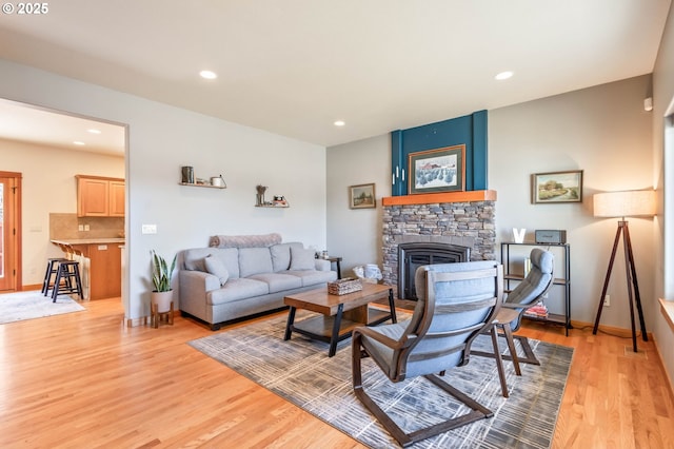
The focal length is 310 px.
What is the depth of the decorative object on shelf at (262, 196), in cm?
523.0
